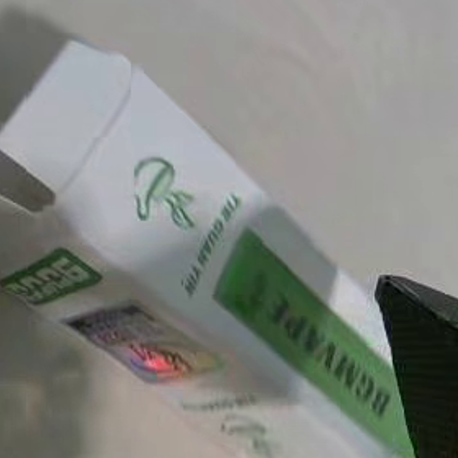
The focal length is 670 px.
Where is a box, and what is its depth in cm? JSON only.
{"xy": [85, 190], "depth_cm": 9.6}
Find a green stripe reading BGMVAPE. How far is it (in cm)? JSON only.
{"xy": [259, 290], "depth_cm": 11.3}
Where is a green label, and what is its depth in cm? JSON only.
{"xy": [59, 273], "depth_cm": 10.6}
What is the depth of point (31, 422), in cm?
12.2
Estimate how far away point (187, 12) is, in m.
0.151
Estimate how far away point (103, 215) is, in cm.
9.7
